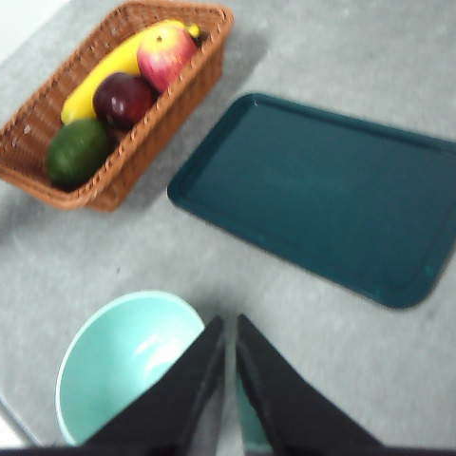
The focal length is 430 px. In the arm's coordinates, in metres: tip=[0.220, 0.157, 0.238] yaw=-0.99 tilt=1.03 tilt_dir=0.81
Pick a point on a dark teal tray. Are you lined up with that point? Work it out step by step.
Dark teal tray: pixel (334, 195)
Where the gripper would land if lowered straight down: (338, 447)
Error right in the image ≈ 0.026 m
Error up in the image ≈ 0.200 m
Image right, in the arm's axes = (cos(yaw), sin(yaw)) = (cos(-0.99), sin(-0.99)) = (0.549, -0.836)
Image up, in the arm's axes = (-sin(yaw), cos(yaw)) = (0.836, 0.549)
Move = error right · image right + error up · image up = 0.026 · (0.549, -0.836) + 0.200 · (0.836, 0.549) = (0.181, 0.088) m
Target = tip + move = (0.220, 0.157) + (0.181, 0.088) = (0.401, 0.245) m
Distance to move = √(0.181² + 0.088²) = 0.201 m
Lined up (within 0.02 m)? 0.201 ≥ 0.02, so no
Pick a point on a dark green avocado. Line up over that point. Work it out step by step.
Dark green avocado: pixel (76, 151)
Where the gripper would land if lowered straight down: (338, 447)
Error right in the image ≈ -0.219 m
Error up in the image ≈ 0.273 m
Image right, in the arm's axes = (cos(yaw), sin(yaw)) = (cos(-0.99), sin(-0.99)) = (0.549, -0.836)
Image up, in the arm's axes = (-sin(yaw), cos(yaw)) = (0.836, 0.549)
Move = error right · image right + error up · image up = -0.219 · (0.549, -0.836) + 0.273 · (0.836, 0.549) = (0.108, 0.333) m
Target = tip + move = (0.220, 0.157) + (0.108, 0.333) = (0.328, 0.490) m
Distance to move = √(0.108² + 0.333²) = 0.350 m
Lined up before the move (within 0.02 m)? 0.350 ≥ 0.02, so no
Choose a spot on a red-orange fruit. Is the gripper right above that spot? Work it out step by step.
Red-orange fruit: pixel (165, 52)
Where the gripper would land if lowered straight down: (338, 447)
Error right in the image ≈ -0.121 m
Error up in the image ≈ 0.380 m
Image right, in the arm's axes = (cos(yaw), sin(yaw)) = (cos(-0.99), sin(-0.99)) = (0.549, -0.836)
Image up, in the arm's axes = (-sin(yaw), cos(yaw)) = (0.836, 0.549)
Move = error right · image right + error up · image up = -0.121 · (0.549, -0.836) + 0.380 · (0.836, 0.549) = (0.251, 0.310) m
Target = tip + move = (0.220, 0.157) + (0.251, 0.310) = (0.471, 0.467) m
Distance to move = √(0.251² + 0.310²) = 0.399 m
Lined up (within 0.02 m)? 0.399 ≥ 0.02, so no
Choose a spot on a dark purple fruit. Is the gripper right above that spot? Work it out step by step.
Dark purple fruit: pixel (123, 100)
Where the gripper would land if lowered straight down: (338, 447)
Error right in the image ≈ -0.172 m
Error up in the image ≈ 0.332 m
Image right, in the arm's axes = (cos(yaw), sin(yaw)) = (cos(-0.99), sin(-0.99)) = (0.549, -0.836)
Image up, in the arm's axes = (-sin(yaw), cos(yaw)) = (0.836, 0.549)
Move = error right · image right + error up · image up = -0.172 · (0.549, -0.836) + 0.332 · (0.836, 0.549) = (0.183, 0.326) m
Target = tip + move = (0.220, 0.157) + (0.183, 0.326) = (0.403, 0.483) m
Distance to move = √(0.183² + 0.326²) = 0.374 m
Lined up (within 0.02 m)? 0.374 ≥ 0.02, so no
